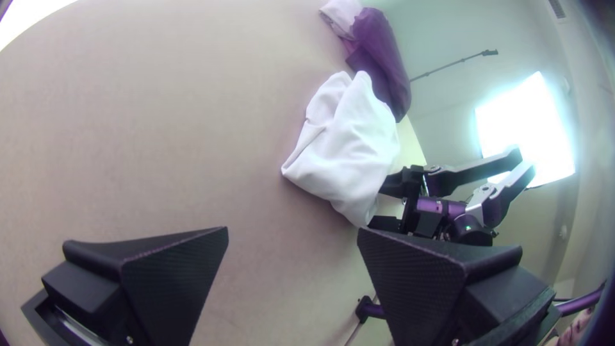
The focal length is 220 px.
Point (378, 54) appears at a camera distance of 0.443 meters.
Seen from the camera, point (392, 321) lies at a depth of 0.069 meters.
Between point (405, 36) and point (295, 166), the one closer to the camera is point (295, 166).
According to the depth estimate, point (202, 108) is 0.249 meters from the camera.
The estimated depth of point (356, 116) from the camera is 0.356 meters.
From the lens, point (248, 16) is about 0.324 meters away.
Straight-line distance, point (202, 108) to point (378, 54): 0.429 meters.
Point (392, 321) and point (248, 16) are 0.453 meters apart.
